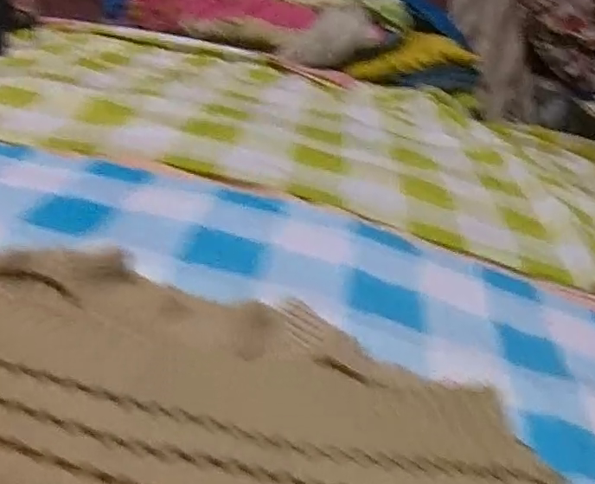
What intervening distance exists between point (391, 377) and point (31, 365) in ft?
0.582

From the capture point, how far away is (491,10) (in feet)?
6.320

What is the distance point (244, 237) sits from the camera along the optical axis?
45.3 centimetres

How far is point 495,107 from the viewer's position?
6.275 feet

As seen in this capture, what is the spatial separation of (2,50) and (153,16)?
94.2 cm

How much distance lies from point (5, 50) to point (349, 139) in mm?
533

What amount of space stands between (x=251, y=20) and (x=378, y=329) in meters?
1.402

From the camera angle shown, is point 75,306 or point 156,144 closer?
point 75,306

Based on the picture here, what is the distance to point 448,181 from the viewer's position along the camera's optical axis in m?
0.711

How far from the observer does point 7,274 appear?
0.311 meters

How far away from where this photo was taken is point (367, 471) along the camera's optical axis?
0.756ft

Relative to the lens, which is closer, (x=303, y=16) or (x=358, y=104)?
(x=358, y=104)

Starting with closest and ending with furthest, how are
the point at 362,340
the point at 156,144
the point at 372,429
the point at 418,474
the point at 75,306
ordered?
the point at 418,474 → the point at 372,429 → the point at 75,306 → the point at 362,340 → the point at 156,144

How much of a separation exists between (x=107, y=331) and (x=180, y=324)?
0.129ft

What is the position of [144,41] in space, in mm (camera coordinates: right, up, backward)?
(-269, 372, -1116)

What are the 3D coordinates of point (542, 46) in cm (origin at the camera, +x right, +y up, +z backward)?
(72.2, 61.8, -179.4)

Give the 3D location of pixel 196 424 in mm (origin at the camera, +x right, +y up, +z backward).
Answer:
(-37, -66, -229)

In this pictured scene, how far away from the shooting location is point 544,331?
1.535 feet

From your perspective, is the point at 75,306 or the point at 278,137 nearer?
the point at 75,306

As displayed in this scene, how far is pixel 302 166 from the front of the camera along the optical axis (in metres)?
0.620

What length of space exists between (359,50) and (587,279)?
121.7cm

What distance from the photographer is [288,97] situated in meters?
0.888

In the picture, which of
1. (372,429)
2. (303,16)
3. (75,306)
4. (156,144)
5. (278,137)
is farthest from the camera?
(303,16)
